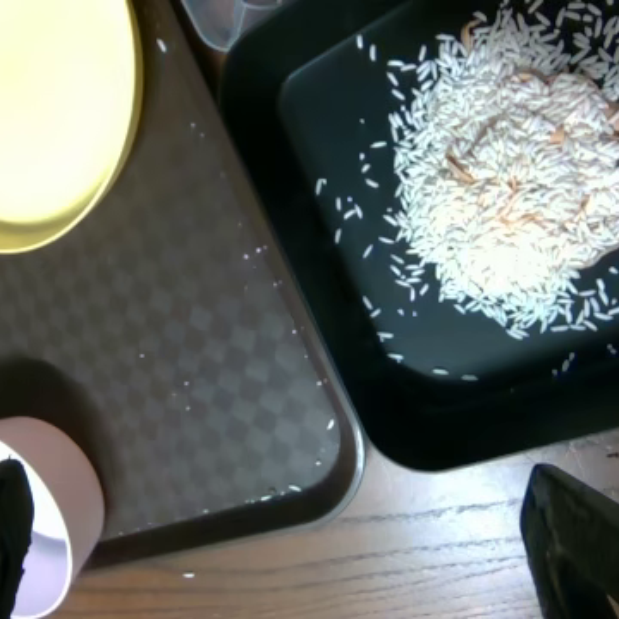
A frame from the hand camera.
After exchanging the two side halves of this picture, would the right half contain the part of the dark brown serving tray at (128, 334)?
yes

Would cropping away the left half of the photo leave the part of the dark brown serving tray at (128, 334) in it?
no

